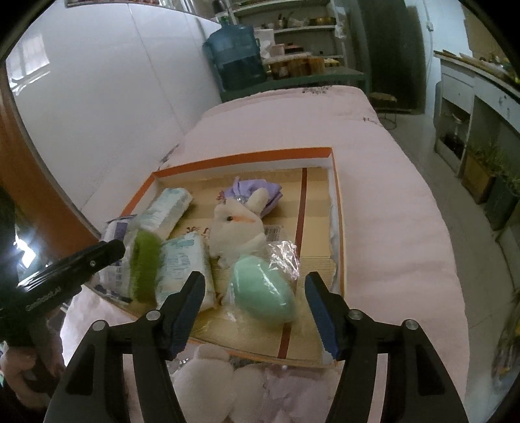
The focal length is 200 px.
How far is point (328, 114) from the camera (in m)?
0.38
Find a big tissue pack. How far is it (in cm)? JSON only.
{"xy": [169, 209], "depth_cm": 23.0}
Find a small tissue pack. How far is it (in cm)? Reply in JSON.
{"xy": [184, 260], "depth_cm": 16.9}
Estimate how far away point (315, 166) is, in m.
0.24
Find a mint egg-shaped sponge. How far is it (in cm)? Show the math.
Location: (263, 293)
Edge pixels: (248, 314), (279, 270)
Apparent size = √((279 − 248)² + (314 − 270)²) = 54 px
True size ≈ 3.6 cm
Distance from the camera = focal length × true size / apparent size = 200 × 3.6 / 54 = 13.3 cm
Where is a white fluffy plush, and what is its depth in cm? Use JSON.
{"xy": [208, 374], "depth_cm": 8.5}
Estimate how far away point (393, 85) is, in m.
1.30
